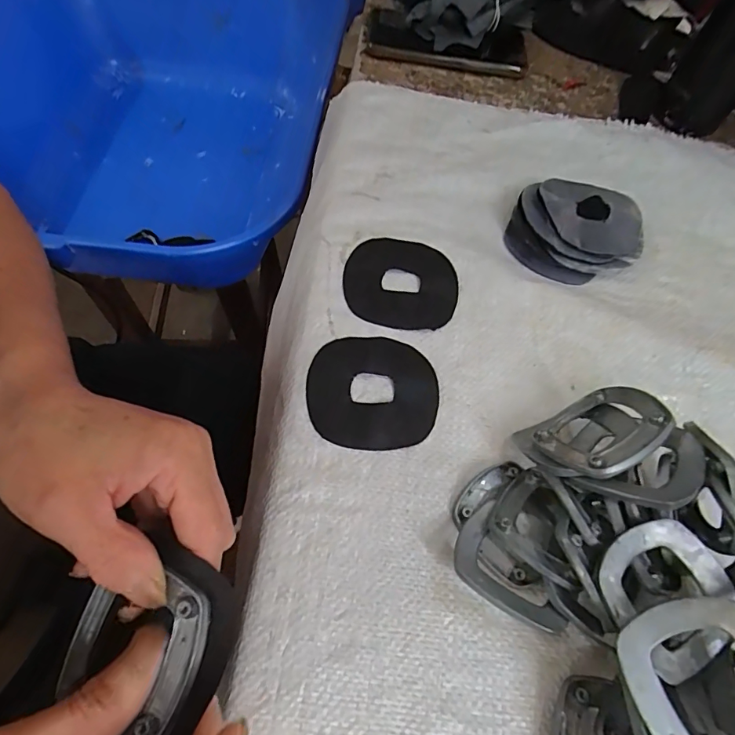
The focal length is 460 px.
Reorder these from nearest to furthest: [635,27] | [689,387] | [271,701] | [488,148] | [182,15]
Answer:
[271,701], [689,387], [488,148], [635,27], [182,15]

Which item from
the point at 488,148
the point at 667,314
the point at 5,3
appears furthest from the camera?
the point at 5,3

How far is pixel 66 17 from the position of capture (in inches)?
28.59

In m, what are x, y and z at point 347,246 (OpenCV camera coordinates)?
(-0.015, -0.089, 0.344)

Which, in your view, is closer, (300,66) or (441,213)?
(441,213)

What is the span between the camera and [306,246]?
36.0 centimetres

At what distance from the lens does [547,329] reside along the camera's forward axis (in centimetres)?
33.1

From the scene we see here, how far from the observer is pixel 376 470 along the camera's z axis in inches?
10.58

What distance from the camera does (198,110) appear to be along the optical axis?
818mm

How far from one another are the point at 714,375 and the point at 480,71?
1.214ft

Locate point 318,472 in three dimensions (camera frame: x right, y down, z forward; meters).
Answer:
(-0.028, 0.061, 0.264)

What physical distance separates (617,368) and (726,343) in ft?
0.296

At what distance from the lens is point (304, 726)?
8.16 inches

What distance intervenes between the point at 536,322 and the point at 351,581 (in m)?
0.215

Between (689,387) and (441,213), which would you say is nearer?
(689,387)

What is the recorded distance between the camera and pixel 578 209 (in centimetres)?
36.4

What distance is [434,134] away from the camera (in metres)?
0.423

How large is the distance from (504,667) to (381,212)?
309 millimetres

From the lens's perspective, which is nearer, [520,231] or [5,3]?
[520,231]

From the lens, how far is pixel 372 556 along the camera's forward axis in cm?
24.6

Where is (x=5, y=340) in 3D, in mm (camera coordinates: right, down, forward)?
(-163, -12, 204)

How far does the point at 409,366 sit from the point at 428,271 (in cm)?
8.2

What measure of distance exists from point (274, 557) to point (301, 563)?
0.015 meters
